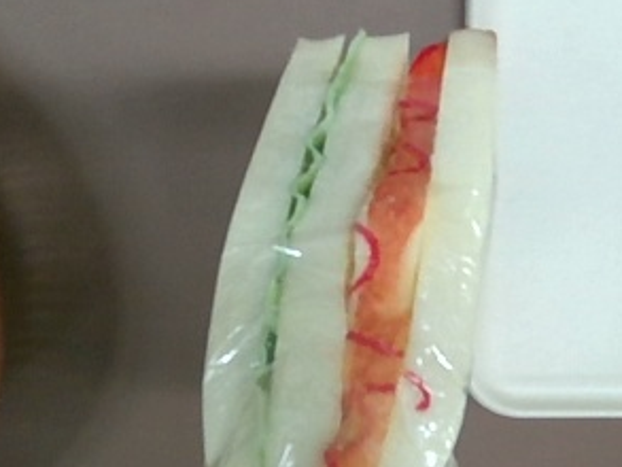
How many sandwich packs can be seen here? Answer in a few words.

Just one

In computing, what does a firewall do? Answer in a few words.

Filters network traffic

How far does the point at 213,334 lie from the point of view of this shot? In inches, please. Reply in plain English.

Looks like 5.8 inches.

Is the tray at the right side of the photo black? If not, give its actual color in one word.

White

Quick one: depth of the point at 52,404? In inches, please. Reply in plain English.

18.3 inches, roughly.

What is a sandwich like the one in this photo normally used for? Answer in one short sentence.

It is eaten as a snack or light meal.

What's the camera's distance to the sandwich near 355,304? In inches, please. Reply in plain English.

It's roughly 5.5 inches from the lens.

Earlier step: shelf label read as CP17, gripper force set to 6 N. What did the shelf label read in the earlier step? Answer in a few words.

It read CP17

